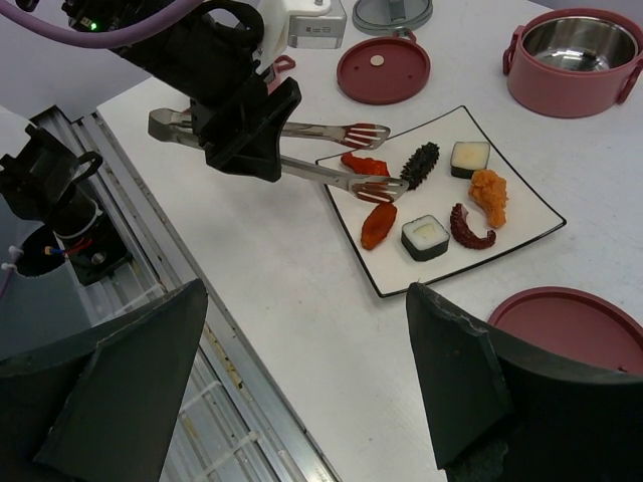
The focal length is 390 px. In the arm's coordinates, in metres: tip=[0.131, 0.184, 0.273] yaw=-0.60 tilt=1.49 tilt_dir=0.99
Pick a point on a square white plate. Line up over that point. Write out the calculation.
Square white plate: pixel (392, 268)
Where the gripper would land: (360, 424)
Gap right in the picture ≈ 0.042 m
Gap up in the picture ≈ 0.151 m
Picture right, in the arm's axes = (cos(yaw), sin(yaw)) = (cos(-0.60), sin(-0.60)) = (0.825, -0.565)
Picture up, in the arm's axes = (-sin(yaw), cos(yaw)) = (0.565, 0.825)
Move = gap right × picture right + gap up × picture up = 0.042 × (0.825, -0.565) + 0.151 × (0.565, 0.825) = (0.120, 0.101) m
Target = tip + move = (0.131, 0.184) + (0.120, 0.101) = (0.251, 0.285) m
Length of the move = √(0.120² + 0.101²) = 0.157 m
Lined up to begin with (within 0.02 m)? 0.157 ≥ 0.02, so no
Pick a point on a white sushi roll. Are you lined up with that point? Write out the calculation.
White sushi roll: pixel (425, 236)
Where the gripper would land: (360, 424)
Gap right in the picture ≈ 0.080 m
Gap up in the picture ≈ 0.176 m
Picture right, in the arm's axes = (cos(yaw), sin(yaw)) = (cos(-0.60), sin(-0.60)) = (0.825, -0.565)
Picture up, in the arm's axes = (-sin(yaw), cos(yaw)) = (0.565, 0.825)
Move = gap right × picture right + gap up × picture up = 0.080 × (0.825, -0.565) + 0.176 × (0.565, 0.825) = (0.165, 0.100) m
Target = tip + move = (0.131, 0.184) + (0.165, 0.100) = (0.296, 0.284) m
Length of the move = √(0.165² + 0.100²) = 0.193 m
Lined up (within 0.02 m)? 0.193 ≥ 0.02, so no
